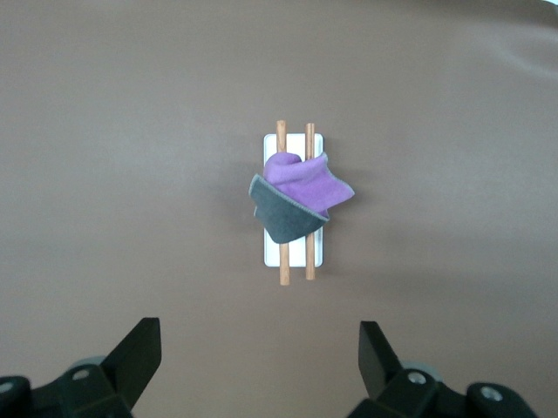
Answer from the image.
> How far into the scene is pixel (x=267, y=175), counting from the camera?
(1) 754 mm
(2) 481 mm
(2) 481 mm
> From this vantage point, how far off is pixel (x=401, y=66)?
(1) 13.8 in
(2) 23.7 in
(2) 23.7 in
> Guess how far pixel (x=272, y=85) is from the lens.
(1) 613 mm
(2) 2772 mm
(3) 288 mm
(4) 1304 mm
(1) 613 mm
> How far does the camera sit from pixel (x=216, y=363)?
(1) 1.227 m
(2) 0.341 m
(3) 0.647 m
(3) 0.647 m
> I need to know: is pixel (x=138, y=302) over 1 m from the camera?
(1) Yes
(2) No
(2) No
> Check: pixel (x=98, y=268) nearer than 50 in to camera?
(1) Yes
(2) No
(1) Yes
